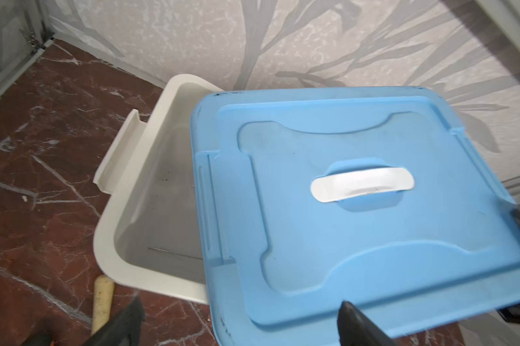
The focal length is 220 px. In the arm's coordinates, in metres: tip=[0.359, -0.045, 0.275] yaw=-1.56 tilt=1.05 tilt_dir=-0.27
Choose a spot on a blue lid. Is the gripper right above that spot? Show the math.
Blue lid: pixel (422, 252)
Spot straight below the gripper: (151, 322)
Offset right in the image ≈ 0.177 m
Offset up in the image ≈ 0.045 m
Image right, in the arm's axes = (cos(yaw), sin(yaw)) = (cos(-1.56), sin(-1.56)) = (0.011, -1.000)
Image up, in the arm's axes = (-sin(yaw), cos(yaw)) = (1.000, 0.011)
Move = offset right × image right + offset up × image up = 0.177 × (0.011, -1.000) + 0.045 × (1.000, 0.011) = (0.047, -0.177) m
Target = tip + move = (0.359, -0.045) + (0.047, -0.177) = (0.406, -0.222) m
Distance to move = √(0.047² + (-0.177)²) = 0.183 m
Lined up (within 0.02 m)? 0.183 ≥ 0.02, so no
